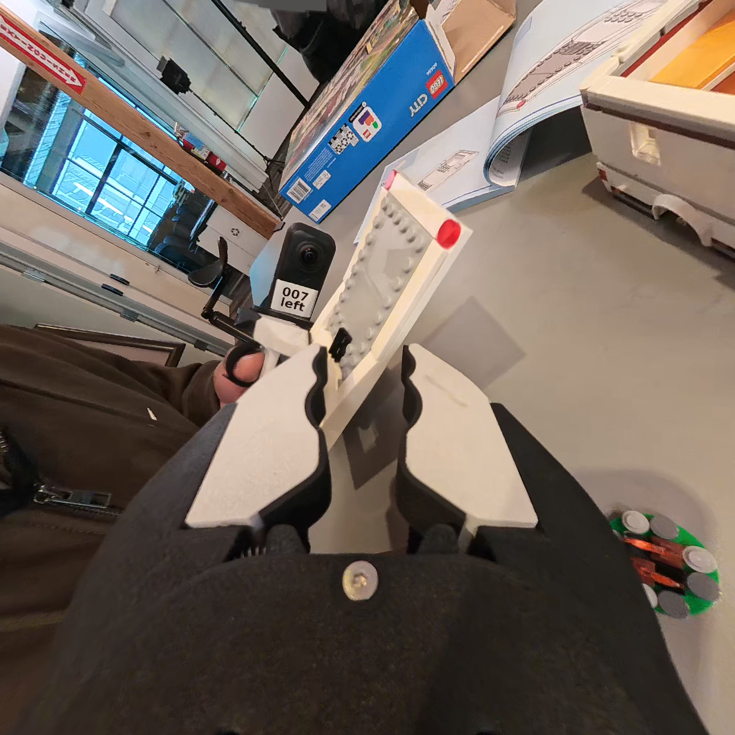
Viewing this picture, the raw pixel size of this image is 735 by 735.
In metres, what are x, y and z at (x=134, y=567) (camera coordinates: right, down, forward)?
(-0.042, 0.036, 0.055)

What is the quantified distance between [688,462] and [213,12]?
680.3 centimetres

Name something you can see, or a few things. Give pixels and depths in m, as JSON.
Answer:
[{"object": "grey table", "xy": [577, 338], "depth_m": 0.168}, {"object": "open instruction booklet", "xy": [517, 119], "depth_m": 0.205}, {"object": "panel", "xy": [389, 270], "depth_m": 0.124}, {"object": "blue box", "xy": [369, 115], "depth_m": 0.392}, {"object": "orange flame", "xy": [666, 579], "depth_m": 0.102}]

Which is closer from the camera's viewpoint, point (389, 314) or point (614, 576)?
point (614, 576)

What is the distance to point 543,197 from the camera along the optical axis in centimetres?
22.0

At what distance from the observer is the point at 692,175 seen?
0.12m

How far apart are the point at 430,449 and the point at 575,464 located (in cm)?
11.0

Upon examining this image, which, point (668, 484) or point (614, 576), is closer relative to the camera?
point (614, 576)

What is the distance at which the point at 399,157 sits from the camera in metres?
0.41

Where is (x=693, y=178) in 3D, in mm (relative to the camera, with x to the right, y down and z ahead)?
(130, -75, 123)

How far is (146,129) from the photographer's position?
7.064 feet

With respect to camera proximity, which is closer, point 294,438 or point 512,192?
point 294,438

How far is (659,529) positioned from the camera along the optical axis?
11.5 cm

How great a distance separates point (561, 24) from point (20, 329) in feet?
1.67

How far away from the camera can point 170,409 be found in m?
0.31

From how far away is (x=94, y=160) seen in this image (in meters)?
3.67

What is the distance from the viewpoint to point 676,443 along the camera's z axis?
126 millimetres

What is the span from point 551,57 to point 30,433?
0.45 m
